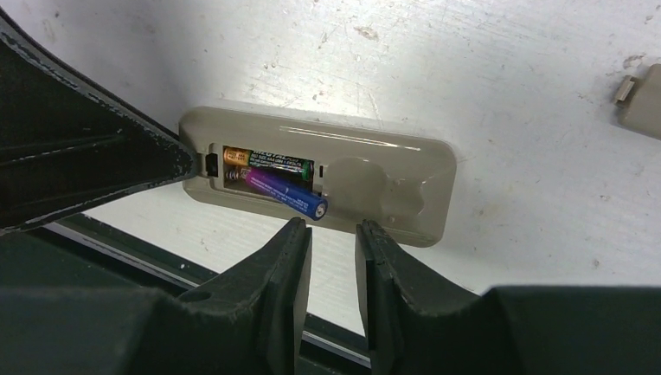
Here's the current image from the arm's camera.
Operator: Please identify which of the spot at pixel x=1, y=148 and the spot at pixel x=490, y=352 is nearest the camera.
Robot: The spot at pixel x=490, y=352.
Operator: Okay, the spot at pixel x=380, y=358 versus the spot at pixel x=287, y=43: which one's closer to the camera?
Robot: The spot at pixel x=380, y=358.
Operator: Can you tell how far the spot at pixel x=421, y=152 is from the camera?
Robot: Approximately 15.3 centimeters.
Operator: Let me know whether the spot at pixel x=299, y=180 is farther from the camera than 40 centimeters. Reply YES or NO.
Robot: NO.
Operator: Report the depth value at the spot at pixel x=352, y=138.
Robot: Approximately 15.9 centimeters.
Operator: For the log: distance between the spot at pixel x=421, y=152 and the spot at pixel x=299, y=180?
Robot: Approximately 5.5 centimeters.
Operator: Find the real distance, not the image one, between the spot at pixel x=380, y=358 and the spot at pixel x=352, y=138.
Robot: Approximately 9.6 centimeters.
